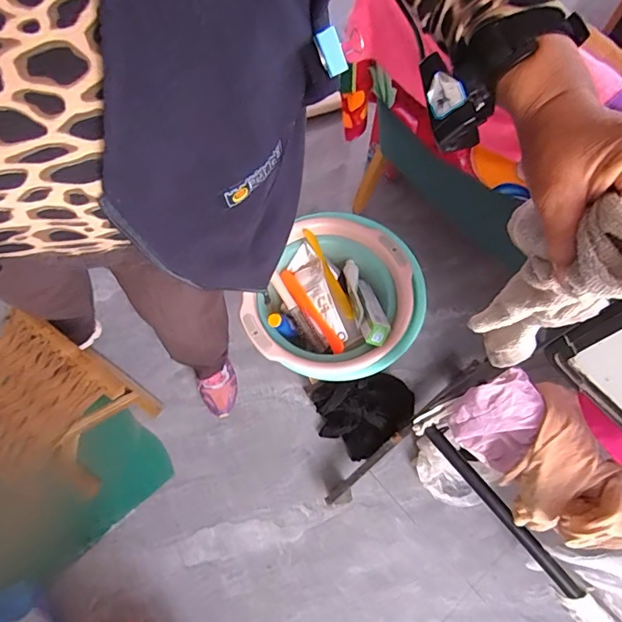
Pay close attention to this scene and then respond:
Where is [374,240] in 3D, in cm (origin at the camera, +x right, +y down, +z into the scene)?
(13.6, -15.1, 102.6)

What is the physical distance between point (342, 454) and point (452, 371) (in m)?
0.354

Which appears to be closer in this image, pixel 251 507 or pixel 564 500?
pixel 564 500

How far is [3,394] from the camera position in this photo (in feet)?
3.059

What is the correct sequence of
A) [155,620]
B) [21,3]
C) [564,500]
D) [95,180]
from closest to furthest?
[21,3] → [95,180] → [564,500] → [155,620]

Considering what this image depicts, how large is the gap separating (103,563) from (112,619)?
0.118 metres

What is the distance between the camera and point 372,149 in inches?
54.61

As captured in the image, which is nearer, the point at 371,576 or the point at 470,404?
the point at 470,404

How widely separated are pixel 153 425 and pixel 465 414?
856 mm

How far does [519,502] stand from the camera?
0.573 meters

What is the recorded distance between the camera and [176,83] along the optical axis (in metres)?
0.220

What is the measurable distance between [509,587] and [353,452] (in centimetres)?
44.6

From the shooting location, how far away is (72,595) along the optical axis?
104.8cm

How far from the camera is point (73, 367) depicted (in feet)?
3.051

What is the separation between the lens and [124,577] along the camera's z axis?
1075mm

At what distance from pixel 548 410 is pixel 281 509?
76.7 cm

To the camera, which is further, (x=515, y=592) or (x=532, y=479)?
(x=515, y=592)

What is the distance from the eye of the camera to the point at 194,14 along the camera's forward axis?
0.200 m

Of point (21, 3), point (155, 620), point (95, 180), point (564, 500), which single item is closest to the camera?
point (21, 3)

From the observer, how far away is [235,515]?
1122 millimetres

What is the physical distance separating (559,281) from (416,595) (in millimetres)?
1003

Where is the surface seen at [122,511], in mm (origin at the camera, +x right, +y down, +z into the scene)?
(-453, 482, 1153)

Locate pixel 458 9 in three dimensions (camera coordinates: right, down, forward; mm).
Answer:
(99, -202, 320)
